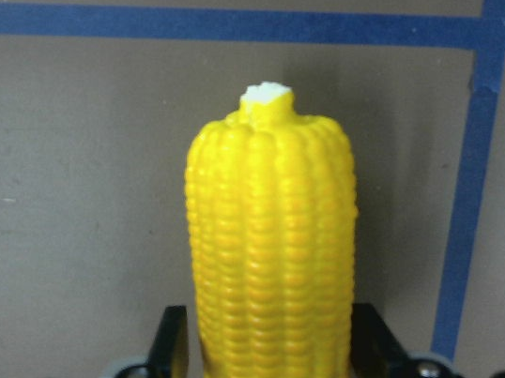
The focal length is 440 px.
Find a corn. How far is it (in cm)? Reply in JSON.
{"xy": [269, 178], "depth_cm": 10.7}
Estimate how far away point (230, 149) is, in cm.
11.0
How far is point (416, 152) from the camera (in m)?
0.152
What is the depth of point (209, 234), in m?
0.114
